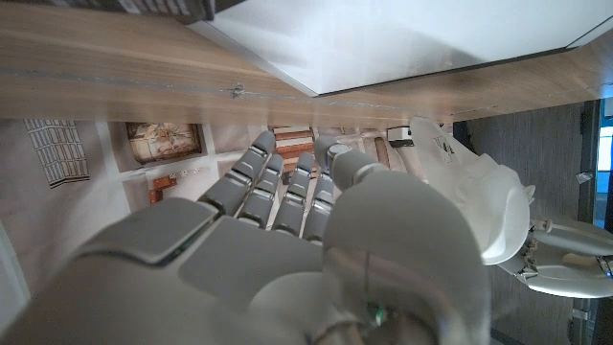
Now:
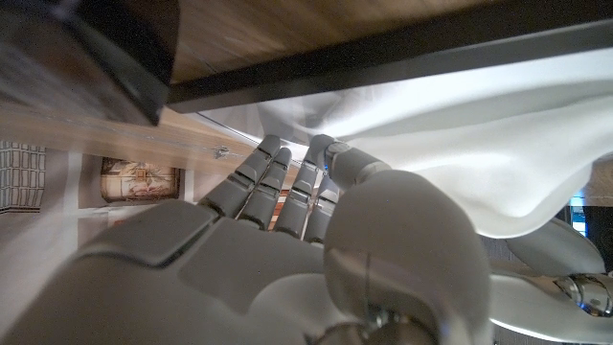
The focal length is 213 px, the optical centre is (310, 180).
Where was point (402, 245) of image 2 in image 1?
on the gripper
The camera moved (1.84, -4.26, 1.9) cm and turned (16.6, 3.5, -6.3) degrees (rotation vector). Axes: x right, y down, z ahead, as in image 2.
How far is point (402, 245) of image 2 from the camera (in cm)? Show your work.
Same point in image 1: it moves with the camera, so can't triangulate
Estimated depth ≈ 4.7 cm
